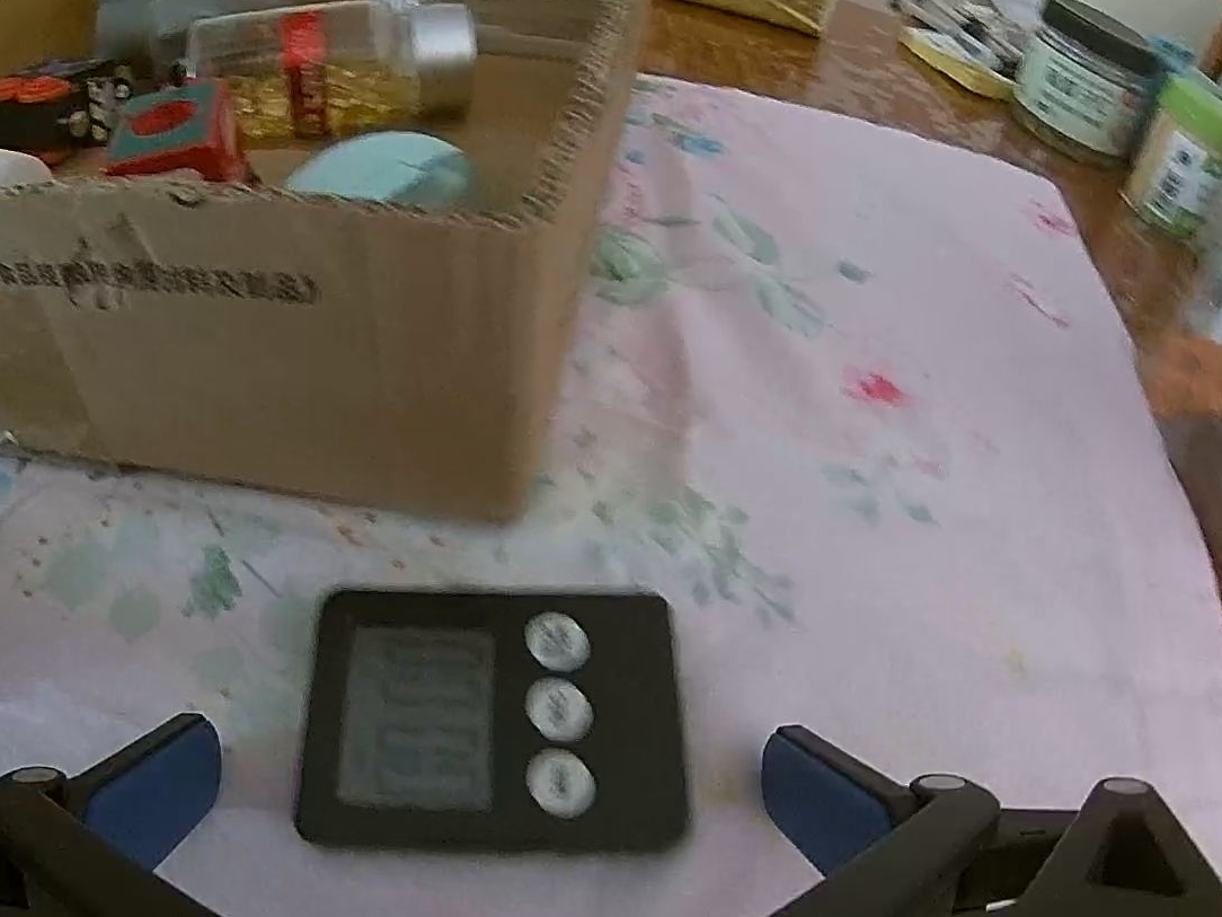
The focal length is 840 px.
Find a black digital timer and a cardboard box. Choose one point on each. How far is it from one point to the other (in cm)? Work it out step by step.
Black digital timer: pixel (468, 719), depth ≈ 14.8 cm
Cardboard box: pixel (362, 352), depth ≈ 14.0 cm
Gap across the image ≈ 6.6 cm
Depth gap = 14.8 − 14.0 = 0.8 cm
Distance = √(gap across the image² + depth gap²) = √(6.6² + 0.8²) = 6.6 cm
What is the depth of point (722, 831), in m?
0.142
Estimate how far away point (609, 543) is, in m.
0.179
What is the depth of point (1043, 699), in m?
0.156
